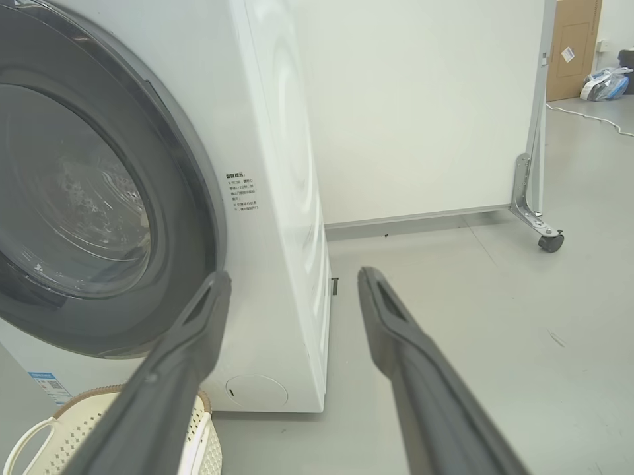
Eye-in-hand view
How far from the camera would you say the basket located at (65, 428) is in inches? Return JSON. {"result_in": 19.8}
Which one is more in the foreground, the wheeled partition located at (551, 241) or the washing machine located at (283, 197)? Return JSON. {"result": "washing machine"}
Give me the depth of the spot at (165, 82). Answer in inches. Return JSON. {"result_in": 12.3}
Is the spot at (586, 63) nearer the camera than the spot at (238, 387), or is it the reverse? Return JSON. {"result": "spot at (238, 387)"}
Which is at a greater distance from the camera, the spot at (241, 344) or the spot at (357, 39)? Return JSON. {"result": "spot at (357, 39)"}
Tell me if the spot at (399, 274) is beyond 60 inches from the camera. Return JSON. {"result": false}
